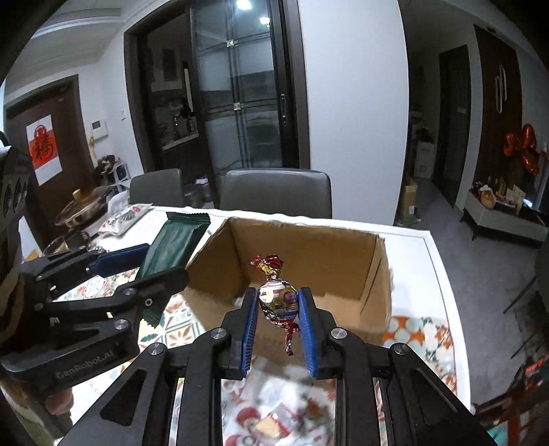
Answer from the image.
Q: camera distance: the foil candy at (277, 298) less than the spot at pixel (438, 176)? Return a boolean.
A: True
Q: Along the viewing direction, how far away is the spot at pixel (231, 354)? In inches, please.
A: 2.6 inches.
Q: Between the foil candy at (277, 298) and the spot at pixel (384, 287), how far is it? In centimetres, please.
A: 14.8 centimetres.
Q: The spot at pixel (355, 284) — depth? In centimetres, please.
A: 32.2 centimetres.
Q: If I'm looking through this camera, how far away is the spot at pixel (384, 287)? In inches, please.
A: 7.9 inches.
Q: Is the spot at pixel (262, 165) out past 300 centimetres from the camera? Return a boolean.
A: False
